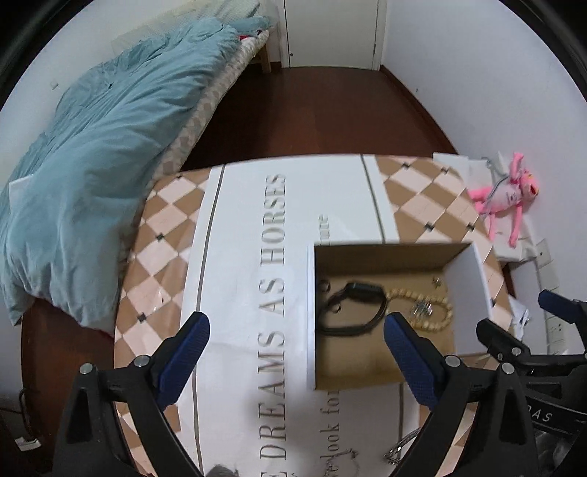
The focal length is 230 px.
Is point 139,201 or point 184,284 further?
point 139,201

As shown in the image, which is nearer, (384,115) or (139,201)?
(139,201)

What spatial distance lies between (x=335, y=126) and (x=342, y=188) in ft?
3.229

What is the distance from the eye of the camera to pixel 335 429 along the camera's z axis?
0.172 meters

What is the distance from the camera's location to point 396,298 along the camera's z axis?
0.230 m

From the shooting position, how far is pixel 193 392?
0.193 meters

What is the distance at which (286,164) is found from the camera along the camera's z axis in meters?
0.330

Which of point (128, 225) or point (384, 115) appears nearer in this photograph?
point (128, 225)

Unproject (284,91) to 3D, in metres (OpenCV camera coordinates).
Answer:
(-0.078, -1.125, 1.315)

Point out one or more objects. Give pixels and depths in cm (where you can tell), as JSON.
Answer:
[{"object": "silver trinket", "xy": [424, 310], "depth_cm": 22.0}, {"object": "silver chain", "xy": [393, 454]}, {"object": "open cardboard box", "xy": [389, 257], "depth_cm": 20.8}, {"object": "beige bead necklace", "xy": [446, 312]}, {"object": "blue duvet", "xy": [92, 165]}, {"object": "black watch", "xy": [361, 292], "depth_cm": 21.3}]

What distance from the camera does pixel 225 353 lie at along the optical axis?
21.4 cm

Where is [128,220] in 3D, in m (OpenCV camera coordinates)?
(-0.253, -0.045, 0.273)

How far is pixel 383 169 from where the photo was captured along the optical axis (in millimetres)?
318

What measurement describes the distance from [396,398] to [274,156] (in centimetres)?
101.9

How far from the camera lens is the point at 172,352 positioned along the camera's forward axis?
7.4 cm

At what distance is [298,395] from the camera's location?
0.192 metres

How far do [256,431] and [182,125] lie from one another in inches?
22.33

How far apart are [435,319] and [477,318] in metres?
0.055
